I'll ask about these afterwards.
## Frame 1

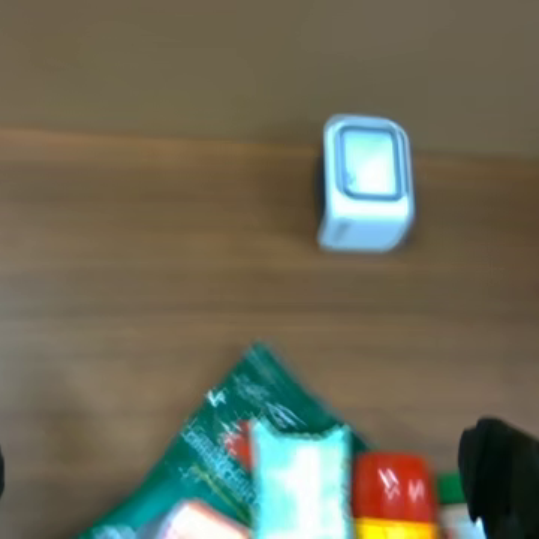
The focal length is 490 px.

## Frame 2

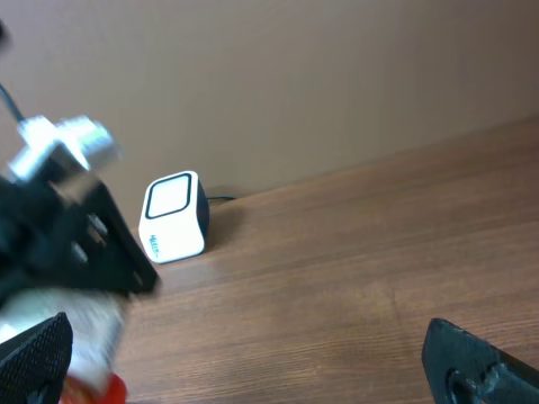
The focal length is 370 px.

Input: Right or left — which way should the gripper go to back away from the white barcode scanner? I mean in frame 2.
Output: right
